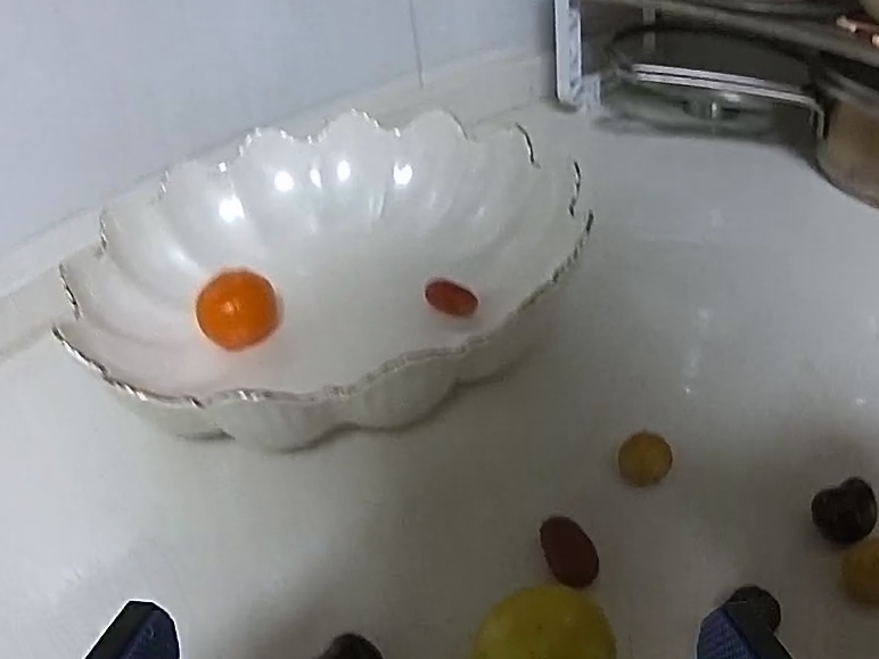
In terms of the image's left and right, which way does the small orange fruit @ (239, 307) go to reach the small yellow fruit @ (543, 651)?
right

For the small yellow fruit @ (543, 651) to reach the small orange fruit @ (239, 307), which depth direction relative to the camera is needed: farther or closer?
farther

In image coordinates, must the small orange fruit @ (239, 307) move up or down to reach the small yellow fruit @ (543, 651)?
down

Is the small orange fruit @ (239, 307) too wide for fingers limited to a 9 centimeters opening?
no

